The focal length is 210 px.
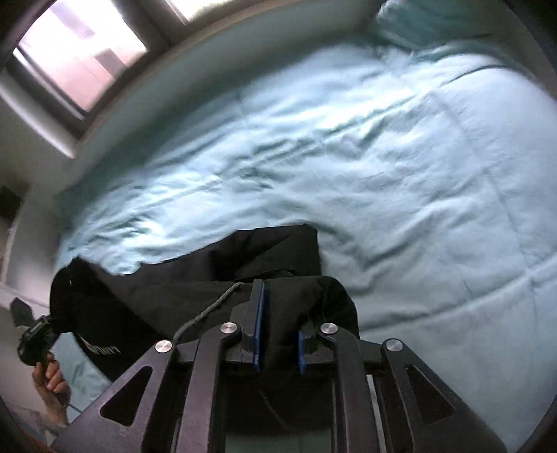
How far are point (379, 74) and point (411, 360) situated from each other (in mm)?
489

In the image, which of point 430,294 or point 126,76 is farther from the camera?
point 126,76

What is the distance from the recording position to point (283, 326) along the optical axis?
0.281 ft

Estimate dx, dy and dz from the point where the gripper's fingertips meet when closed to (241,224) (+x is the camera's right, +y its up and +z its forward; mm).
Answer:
(-64, 48, 246)

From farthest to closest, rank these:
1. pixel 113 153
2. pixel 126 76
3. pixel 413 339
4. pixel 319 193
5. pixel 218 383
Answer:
1. pixel 113 153
2. pixel 126 76
3. pixel 319 193
4. pixel 413 339
5. pixel 218 383

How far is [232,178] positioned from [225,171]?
2.8cm

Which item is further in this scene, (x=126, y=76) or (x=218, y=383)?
(x=126, y=76)

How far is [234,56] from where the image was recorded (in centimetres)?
41.8

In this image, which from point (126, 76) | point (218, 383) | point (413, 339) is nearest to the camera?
point (218, 383)

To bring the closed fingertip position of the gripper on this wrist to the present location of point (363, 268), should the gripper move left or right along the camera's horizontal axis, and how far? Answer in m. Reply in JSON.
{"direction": "right", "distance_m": 0.116}

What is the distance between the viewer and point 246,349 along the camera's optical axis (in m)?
0.070

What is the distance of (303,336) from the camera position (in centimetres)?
7.5

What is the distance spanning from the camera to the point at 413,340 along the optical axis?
0.210 metres

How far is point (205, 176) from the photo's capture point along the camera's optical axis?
1.474ft

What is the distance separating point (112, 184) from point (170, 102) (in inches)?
14.12

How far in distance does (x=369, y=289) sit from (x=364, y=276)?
0.019 m

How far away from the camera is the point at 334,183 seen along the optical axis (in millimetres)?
321

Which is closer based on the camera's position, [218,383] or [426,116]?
[218,383]

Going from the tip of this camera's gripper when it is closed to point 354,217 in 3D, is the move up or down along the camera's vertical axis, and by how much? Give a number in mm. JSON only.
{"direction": "up", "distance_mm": 56}

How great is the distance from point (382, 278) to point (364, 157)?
18.6 cm

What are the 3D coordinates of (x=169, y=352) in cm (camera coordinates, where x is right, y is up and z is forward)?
(-3.9, -4.4, 6.2)

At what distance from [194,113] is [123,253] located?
0.427 metres

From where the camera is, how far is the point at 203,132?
0.480 meters

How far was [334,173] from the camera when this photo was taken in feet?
1.069

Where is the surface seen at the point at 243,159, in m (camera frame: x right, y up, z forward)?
(-0.069, 0.148, 0.417)

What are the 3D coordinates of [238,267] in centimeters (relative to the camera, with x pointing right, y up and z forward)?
(-4.9, -4.5, 26.2)

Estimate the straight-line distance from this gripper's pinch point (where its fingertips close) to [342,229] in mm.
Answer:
198
